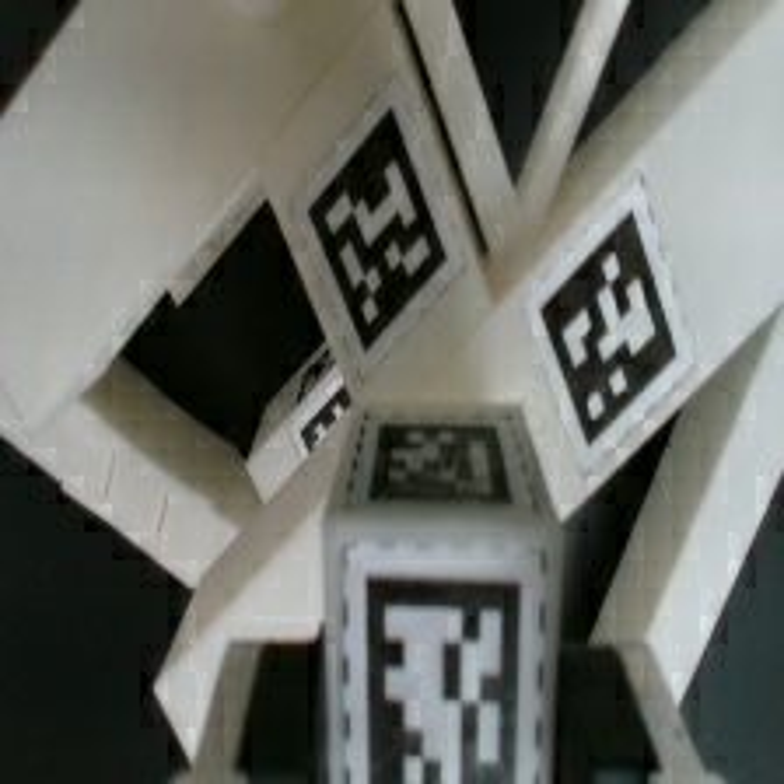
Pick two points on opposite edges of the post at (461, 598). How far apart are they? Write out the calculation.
Real size ≈ 3.0 cm
Endpoints: (327, 598), (558, 598)
Apparent size = 558 - 327 = 231 px
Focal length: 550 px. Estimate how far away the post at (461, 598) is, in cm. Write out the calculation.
Depth = focal length * real size / apparent size = 550 * 3.0 / 231 = 7.1 cm
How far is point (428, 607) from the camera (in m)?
0.07
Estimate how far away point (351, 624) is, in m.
0.07
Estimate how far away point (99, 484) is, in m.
0.20
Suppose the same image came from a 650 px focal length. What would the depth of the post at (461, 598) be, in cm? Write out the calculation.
Depth = focal length * real size / apparent size = 650 * 3.0 / 231 = 8.4 cm
